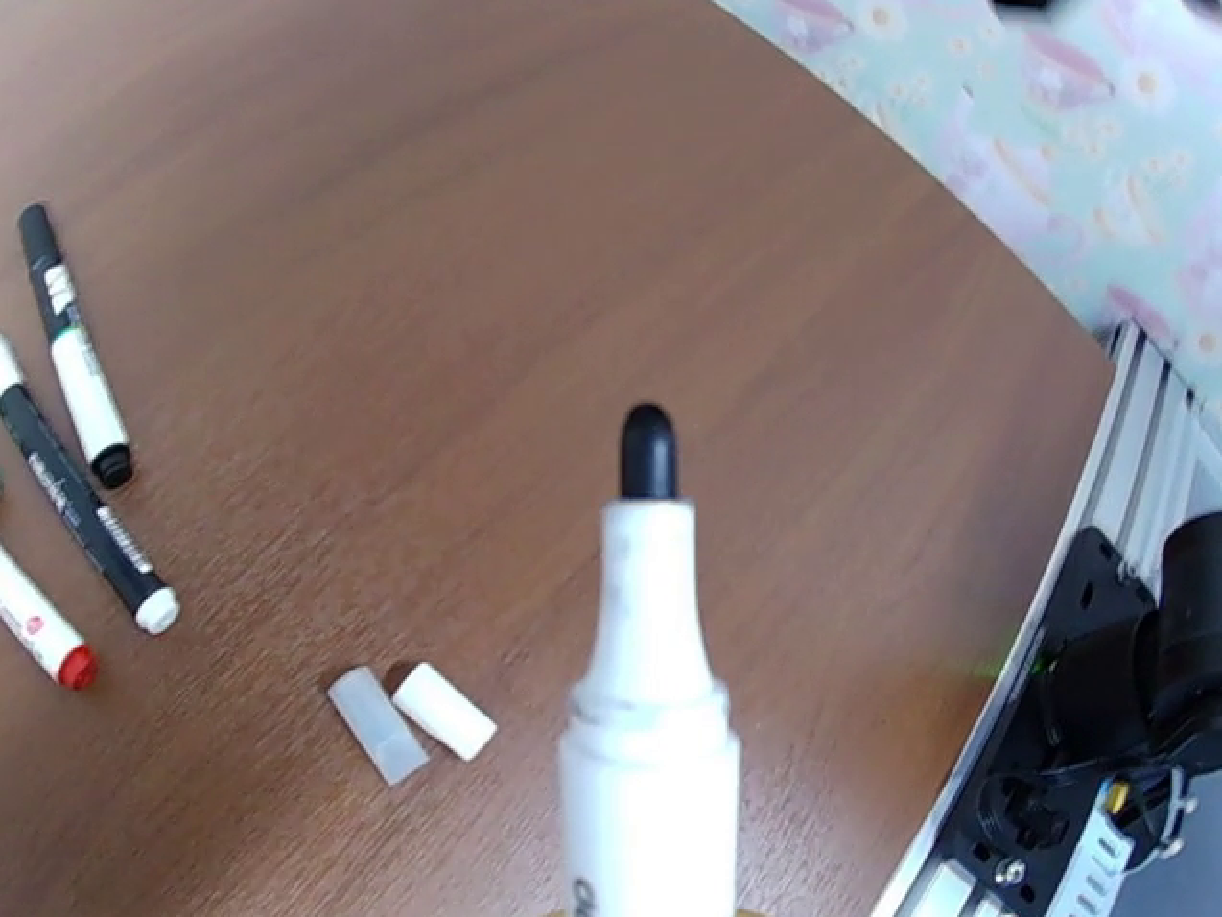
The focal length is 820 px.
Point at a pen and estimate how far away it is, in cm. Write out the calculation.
Location: (647, 747)
Endpoints: (561, 749), (737, 749)
Span in the image = 737 - 561 = 176 px
Physical span: about 1.3 cm
Depth = focal length * physical span / span in the image = 820 * 1.3 / 176 = 6.1 cm
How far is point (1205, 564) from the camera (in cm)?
23.3
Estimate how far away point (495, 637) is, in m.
0.264
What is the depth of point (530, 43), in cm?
37.4
